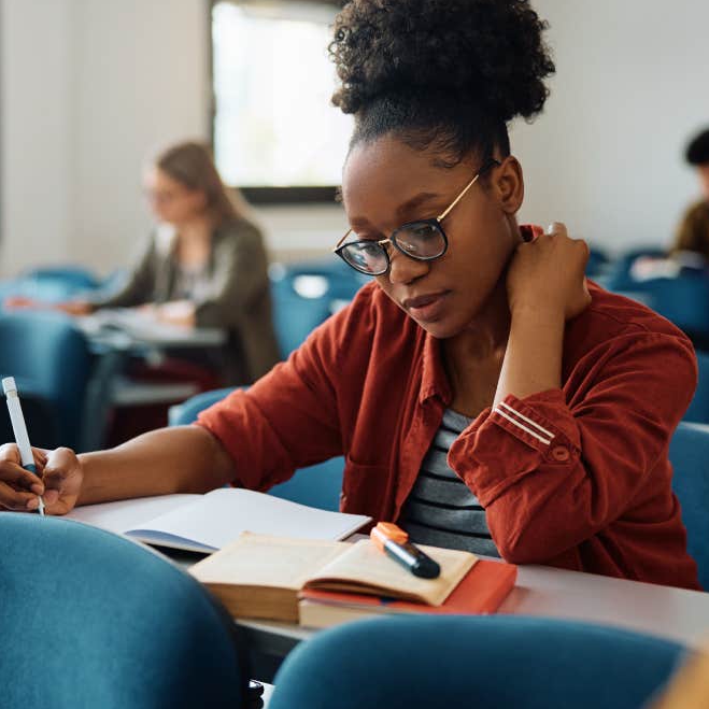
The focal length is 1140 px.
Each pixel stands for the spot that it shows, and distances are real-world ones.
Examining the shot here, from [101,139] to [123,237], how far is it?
583 millimetres

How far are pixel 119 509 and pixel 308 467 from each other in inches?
16.0

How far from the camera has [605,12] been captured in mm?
8612

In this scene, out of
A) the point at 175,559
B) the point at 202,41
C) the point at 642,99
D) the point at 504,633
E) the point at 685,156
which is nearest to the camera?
the point at 504,633

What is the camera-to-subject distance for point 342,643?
33.2 inches

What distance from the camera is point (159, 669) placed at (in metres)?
0.96

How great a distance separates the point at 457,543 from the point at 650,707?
74 cm

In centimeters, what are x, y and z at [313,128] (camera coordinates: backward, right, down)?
(-780, -28, -154)

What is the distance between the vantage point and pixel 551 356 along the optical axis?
53.6 inches

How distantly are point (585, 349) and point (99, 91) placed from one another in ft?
19.0

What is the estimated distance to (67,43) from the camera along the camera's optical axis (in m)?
6.45

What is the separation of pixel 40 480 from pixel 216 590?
43 centimetres

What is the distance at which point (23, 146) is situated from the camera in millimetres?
6281

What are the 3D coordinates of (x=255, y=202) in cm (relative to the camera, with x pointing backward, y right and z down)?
(-764, -66, -101)

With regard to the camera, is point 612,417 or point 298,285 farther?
point 298,285

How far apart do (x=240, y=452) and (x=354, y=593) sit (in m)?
0.57

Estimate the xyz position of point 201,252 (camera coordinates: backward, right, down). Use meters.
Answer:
(-4.31, -0.57, -0.38)

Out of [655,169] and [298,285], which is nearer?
[298,285]

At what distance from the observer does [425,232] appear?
1374 millimetres

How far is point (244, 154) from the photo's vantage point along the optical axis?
24.7ft

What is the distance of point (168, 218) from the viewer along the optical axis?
4.28 meters

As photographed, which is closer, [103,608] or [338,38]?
[103,608]

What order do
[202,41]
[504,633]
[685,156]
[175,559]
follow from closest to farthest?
[504,633], [175,559], [685,156], [202,41]
